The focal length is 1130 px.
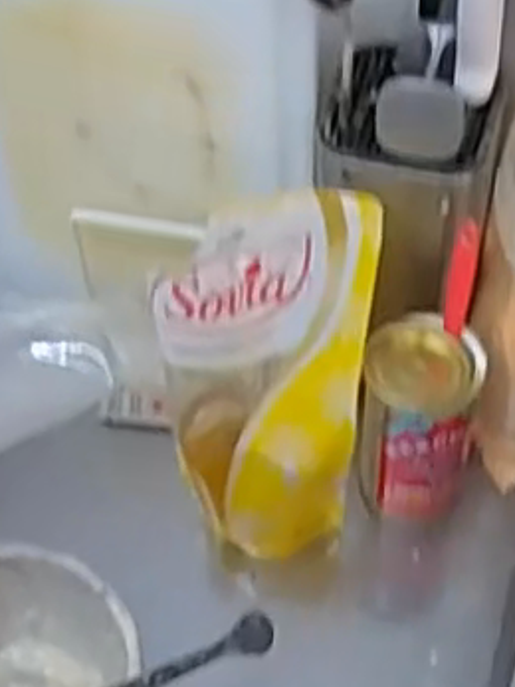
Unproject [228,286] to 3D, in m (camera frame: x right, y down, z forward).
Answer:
(-0.016, -0.030, 0.635)

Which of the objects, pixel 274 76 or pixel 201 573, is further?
pixel 201 573

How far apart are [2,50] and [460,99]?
0.28m

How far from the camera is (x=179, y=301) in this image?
0.62m

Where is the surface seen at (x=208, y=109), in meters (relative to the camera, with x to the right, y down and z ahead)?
(-0.029, -0.138, 0.714)

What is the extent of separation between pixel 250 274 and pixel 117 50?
16.1 centimetres

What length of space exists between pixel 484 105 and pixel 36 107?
274mm

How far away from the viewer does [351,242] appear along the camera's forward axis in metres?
0.64

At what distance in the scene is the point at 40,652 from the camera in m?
0.73

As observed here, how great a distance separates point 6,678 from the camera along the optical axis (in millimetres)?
718

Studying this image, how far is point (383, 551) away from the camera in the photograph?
32.41 inches

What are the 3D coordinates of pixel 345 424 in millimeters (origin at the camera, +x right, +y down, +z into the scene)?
(52, 48, 668)

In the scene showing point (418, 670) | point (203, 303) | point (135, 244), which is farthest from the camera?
point (135, 244)

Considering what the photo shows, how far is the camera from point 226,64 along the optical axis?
690 millimetres

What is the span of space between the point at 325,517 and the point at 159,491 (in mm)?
149

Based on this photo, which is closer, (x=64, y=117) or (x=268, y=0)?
(x=268, y=0)

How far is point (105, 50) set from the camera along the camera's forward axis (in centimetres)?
69.8

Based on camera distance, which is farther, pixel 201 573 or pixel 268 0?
pixel 201 573

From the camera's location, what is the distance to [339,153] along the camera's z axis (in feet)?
2.21

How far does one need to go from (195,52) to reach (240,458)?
0.783ft

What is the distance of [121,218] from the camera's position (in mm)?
779

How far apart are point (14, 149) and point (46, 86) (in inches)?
2.22

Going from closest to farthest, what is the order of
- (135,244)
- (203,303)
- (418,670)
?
(203,303)
(418,670)
(135,244)
